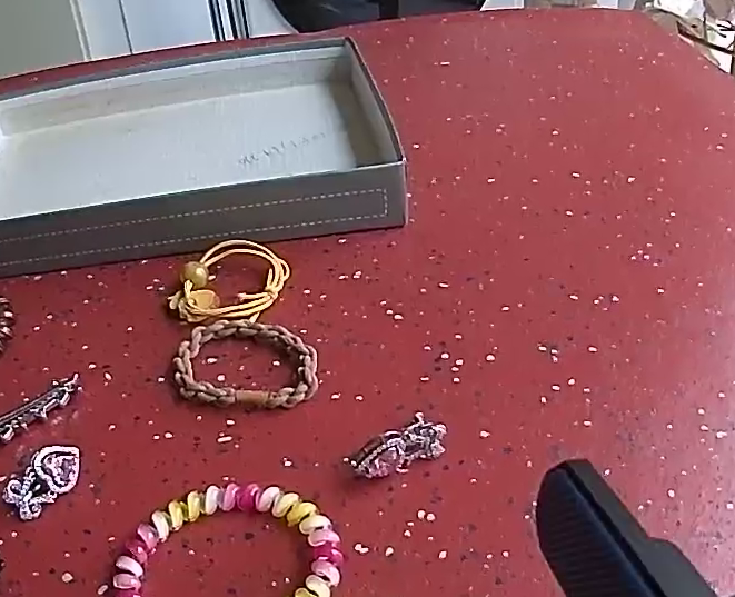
(1) What's the camera depth reading for the point at 370,568? I need it in inches. Digits only.
Solution: 8.1
(2) Give the 3D distance separating the point at 706,157 and the point at 388,122. I need it in inches. Digits only.
Solution: 8.3
(3) how far away is the point at 49,312 from the point at 85,45
I need it in inches. Digits only.
Solution: 37.1
(4) I want to know how far the point at 621,450 is from the point at 550,176. I need it in inches. Digits only.
Solution: 7.7
(5) The point at 85,45 — depth? I need it in inches. Digits only.
Solution: 42.0
(6) Say which is nearer to the lens: the point at 550,176 or the point at 49,312.
Solution: point at 49,312
